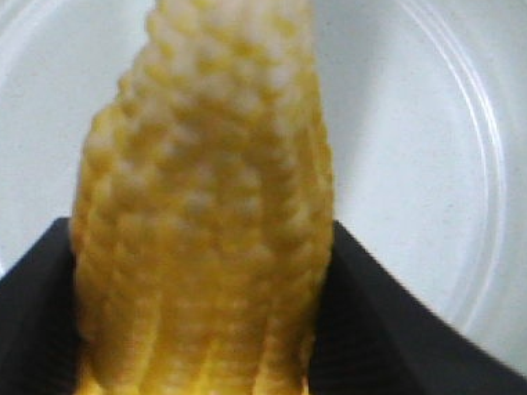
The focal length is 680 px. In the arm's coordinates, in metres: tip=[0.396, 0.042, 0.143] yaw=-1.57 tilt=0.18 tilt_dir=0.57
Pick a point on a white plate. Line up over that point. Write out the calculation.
White plate: pixel (472, 176)
Going straight down, the gripper lands at: (200, 268)
Offset right in the picture ≈ 0.067 m
Offset up in the picture ≈ -0.003 m
Picture right, in the arm's axes = (cos(yaw), sin(yaw)) = (cos(-1.57), sin(-1.57)) = (0.001, -1.000)
Picture up, in the arm's axes = (-sin(yaw), cos(yaw)) = (1.000, 0.001)
Move = offset right × picture right + offset up × picture up = 0.067 × (0.001, -1.000) + (-0.003) × (1.000, 0.001) = (-0.003, -0.067) m
Goal = tip + move = (0.396, 0.042) + (-0.003, -0.067) = (0.393, -0.025) m
Distance to move = √((-0.003)² + (-0.067)²) = 0.067 m
Already lined up (within 0.02 m)? 0.067 ≥ 0.02, so no
